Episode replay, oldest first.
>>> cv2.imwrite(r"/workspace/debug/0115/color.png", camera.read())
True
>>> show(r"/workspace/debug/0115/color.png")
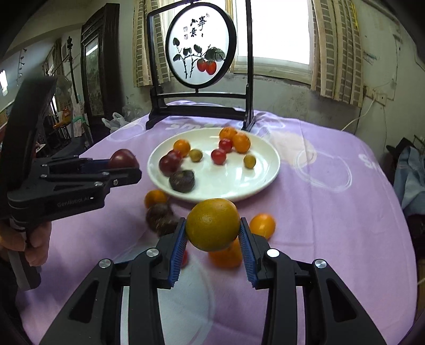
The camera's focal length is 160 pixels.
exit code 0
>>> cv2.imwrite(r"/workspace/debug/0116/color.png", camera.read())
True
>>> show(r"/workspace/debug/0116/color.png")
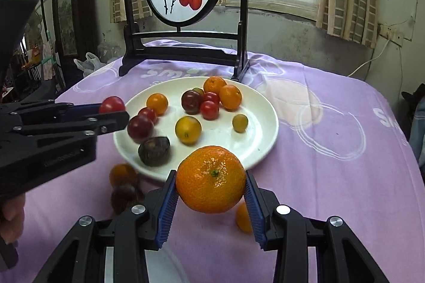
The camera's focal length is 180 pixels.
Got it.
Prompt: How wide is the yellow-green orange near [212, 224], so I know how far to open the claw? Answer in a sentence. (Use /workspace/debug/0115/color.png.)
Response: To fit around the yellow-green orange near [212, 224], the fingers should spread 3.7 centimeters.

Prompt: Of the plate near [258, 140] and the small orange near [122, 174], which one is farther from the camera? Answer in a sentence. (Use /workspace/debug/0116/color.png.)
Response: Given the small orange near [122, 174] and the plate near [258, 140], the farther one from the lens is the plate.

